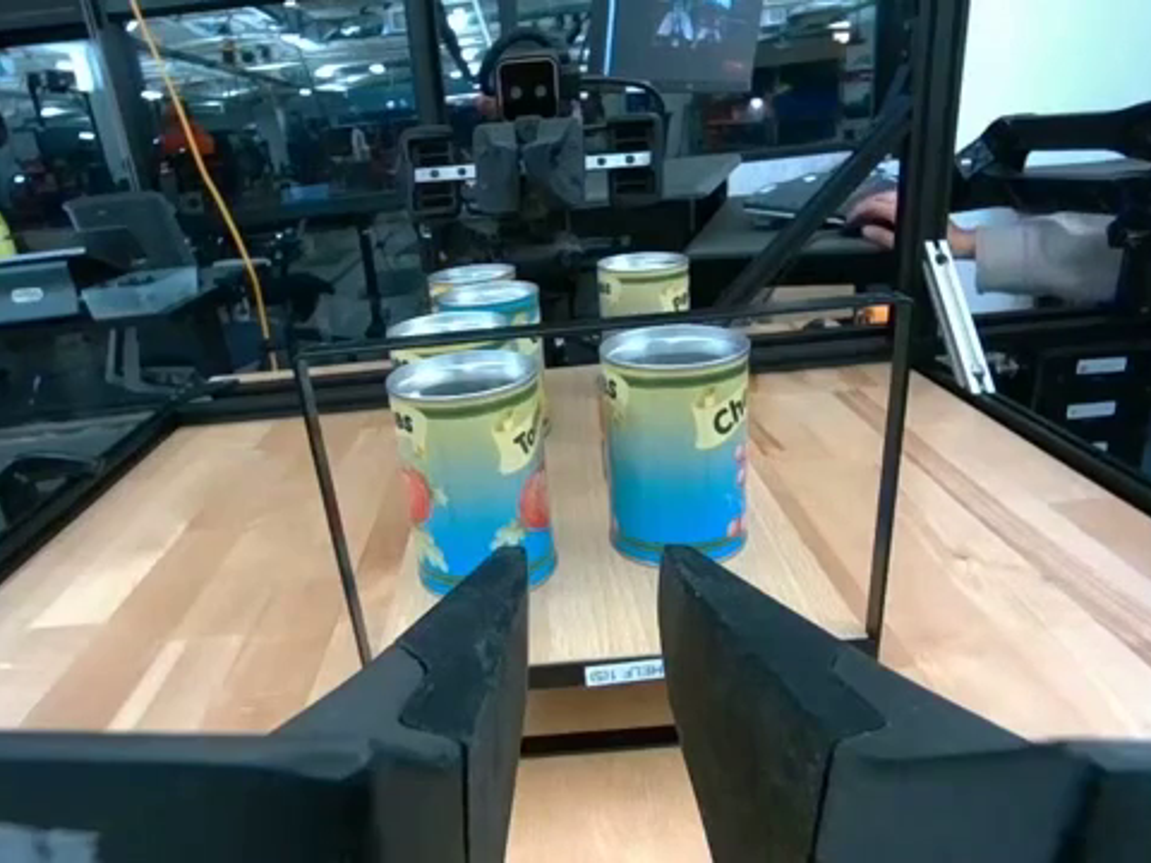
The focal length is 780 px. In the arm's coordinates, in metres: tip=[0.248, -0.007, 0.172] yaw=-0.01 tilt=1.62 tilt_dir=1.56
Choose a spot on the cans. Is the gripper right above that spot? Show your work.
Cans: pixel (675, 444)
Going straight down, the gripper lands: below the picture
Offset right in the picture ≈ 0.053 m
Offset up in the picture ≈ 0.227 m
Picture right, in the arm's axes = (cos(yaw), sin(yaw)) = (cos(-0.01), sin(-0.01)) = (1.000, -0.010)
Picture up, in the arm's axes = (-sin(yaw), cos(yaw)) = (0.010, 1.000)
Move = offset right × picture right + offset up × picture up = 0.053 × (1.000, -0.010) + 0.227 × (0.010, 1.000) = (0.055, 0.226) m
Goal = tip + move = (0.248, -0.007) + (0.055, 0.226) = (0.303, 0.219) m
Length of the move = √(0.055² + 0.226²) = 0.233 m
Lined up (within 0.02 m)? 0.233 ≥ 0.02, so no
